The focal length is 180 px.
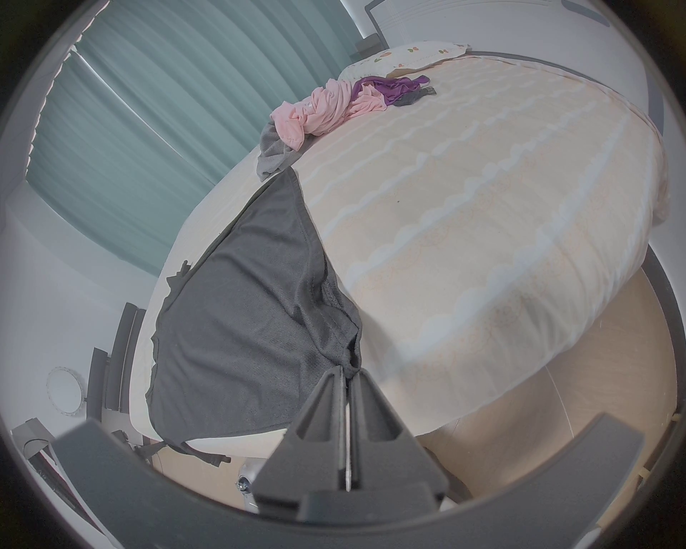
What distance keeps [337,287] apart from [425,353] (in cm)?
8.9

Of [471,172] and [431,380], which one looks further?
[471,172]

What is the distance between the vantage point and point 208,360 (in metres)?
0.20

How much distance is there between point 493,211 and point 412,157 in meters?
0.13

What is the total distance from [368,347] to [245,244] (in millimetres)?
270

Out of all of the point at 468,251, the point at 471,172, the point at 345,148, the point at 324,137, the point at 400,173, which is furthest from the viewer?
the point at 324,137

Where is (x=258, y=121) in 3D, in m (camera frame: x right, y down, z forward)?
(-0.647, -1.176, 1.093)

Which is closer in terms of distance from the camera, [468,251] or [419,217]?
[468,251]

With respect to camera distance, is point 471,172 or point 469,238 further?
point 471,172

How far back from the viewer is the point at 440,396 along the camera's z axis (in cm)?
9.5

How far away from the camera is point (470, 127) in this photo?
0.18 m

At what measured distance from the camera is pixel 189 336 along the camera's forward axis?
0.855 feet

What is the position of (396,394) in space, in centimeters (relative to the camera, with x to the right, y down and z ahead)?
(3.5, 7.9, 10.7)

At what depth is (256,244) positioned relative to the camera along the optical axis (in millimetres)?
272

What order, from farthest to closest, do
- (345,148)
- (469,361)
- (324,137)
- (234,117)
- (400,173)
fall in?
(234,117) > (324,137) > (345,148) > (400,173) > (469,361)

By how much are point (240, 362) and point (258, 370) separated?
1.19 inches

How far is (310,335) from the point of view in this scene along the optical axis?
0.14m

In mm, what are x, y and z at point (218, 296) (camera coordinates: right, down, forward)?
(-203, 36, 266)

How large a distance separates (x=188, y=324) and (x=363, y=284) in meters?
0.35

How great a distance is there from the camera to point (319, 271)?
17.4cm

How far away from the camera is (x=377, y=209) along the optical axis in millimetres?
186

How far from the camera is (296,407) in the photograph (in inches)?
4.78

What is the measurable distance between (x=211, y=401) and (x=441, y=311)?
25.8 centimetres
